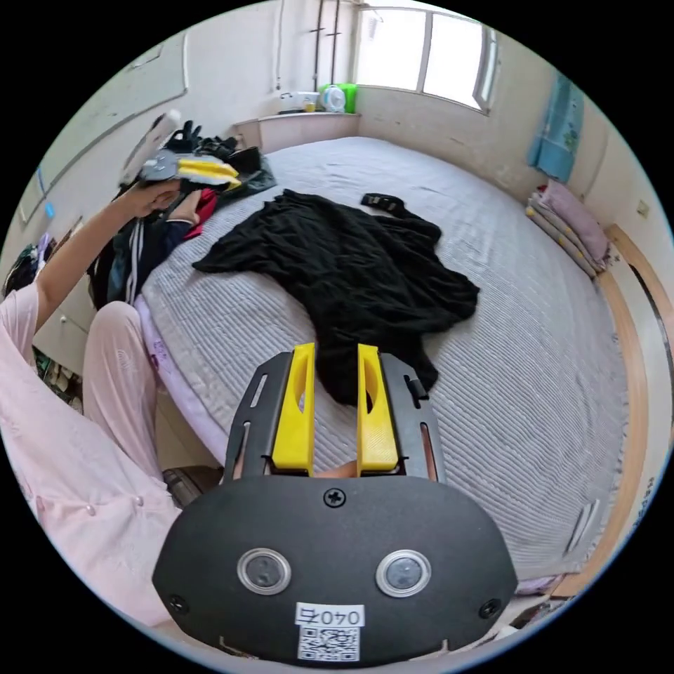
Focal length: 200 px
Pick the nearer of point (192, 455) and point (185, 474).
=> Point (185, 474)
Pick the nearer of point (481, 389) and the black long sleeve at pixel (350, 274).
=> Point (481, 389)
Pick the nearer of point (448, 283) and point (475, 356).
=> Point (475, 356)
